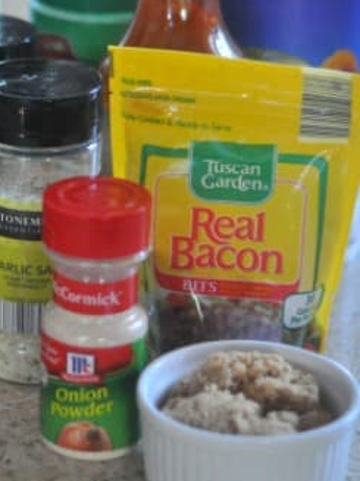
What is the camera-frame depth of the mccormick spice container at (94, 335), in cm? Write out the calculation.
Opposite edges: (98, 176), (93, 460)
True span across the line of sight ≈ 11.5 cm
Span in pixels = √((98 - 93)² + (460 - 176)²) = 284 px
Focal length ≈ 2120 px
Distance = focal length × true span / span in pixels = 2120 × 11.5 / 284 = 85.8 cm
